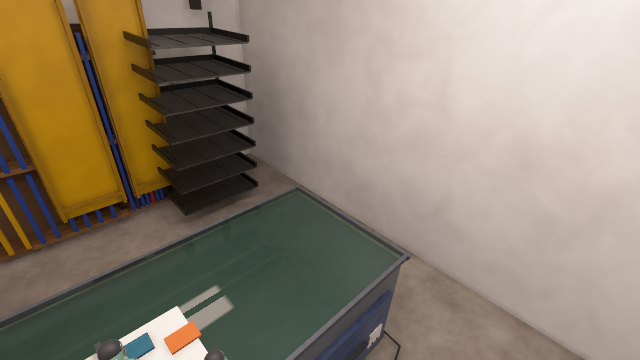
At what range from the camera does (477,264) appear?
2.582 m

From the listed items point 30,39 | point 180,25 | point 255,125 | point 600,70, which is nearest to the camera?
point 600,70

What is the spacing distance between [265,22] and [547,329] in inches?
154.80

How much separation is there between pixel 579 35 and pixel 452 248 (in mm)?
1750

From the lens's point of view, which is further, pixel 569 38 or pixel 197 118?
pixel 197 118

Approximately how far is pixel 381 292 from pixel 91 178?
2.775 meters

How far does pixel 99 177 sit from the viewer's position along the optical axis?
2.897m

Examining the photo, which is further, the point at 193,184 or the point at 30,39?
the point at 193,184

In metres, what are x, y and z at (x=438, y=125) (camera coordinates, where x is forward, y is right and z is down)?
(2.423, 0.935, -0.430)

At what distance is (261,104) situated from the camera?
13.438ft

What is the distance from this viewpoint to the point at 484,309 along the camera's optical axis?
2537 mm

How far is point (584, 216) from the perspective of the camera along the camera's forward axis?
1.933m

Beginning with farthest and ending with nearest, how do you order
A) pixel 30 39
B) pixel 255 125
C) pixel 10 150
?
pixel 255 125 → pixel 10 150 → pixel 30 39

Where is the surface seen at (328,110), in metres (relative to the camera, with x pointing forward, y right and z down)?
(3.238, 0.090, -0.733)

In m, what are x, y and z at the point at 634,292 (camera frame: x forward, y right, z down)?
(1.878, 1.924, 0.688)

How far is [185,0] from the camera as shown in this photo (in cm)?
331.1

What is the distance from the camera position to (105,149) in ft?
9.258

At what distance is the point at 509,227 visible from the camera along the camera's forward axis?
2290 mm

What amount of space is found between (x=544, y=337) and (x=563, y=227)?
0.949 metres

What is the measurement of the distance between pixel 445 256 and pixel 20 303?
348.5cm

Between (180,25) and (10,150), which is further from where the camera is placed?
(180,25)

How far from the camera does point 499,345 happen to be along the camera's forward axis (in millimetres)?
2275

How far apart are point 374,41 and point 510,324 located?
2.541 meters
